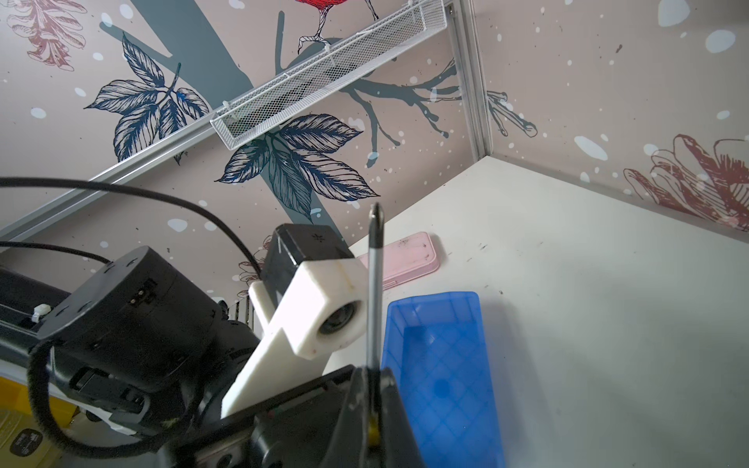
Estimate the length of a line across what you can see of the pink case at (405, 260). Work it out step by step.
Physical size ~ 8.5 cm
Edges: (398, 240), (412, 278)
Size in the image = sqrt((412 - 398)**2 + (278 - 240)**2) = 40 px
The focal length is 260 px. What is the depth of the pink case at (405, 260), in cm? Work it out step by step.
Distance from the camera = focal length * physical size / size in the image = 260 * 8.5 / 40 = 55.2 cm
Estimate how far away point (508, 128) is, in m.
0.648
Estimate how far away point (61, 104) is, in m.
0.434
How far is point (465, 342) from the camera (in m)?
0.380
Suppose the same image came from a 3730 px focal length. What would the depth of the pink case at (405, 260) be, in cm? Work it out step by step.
Distance from the camera = focal length * physical size / size in the image = 3730 * 8.5 / 40 = 792.6 cm
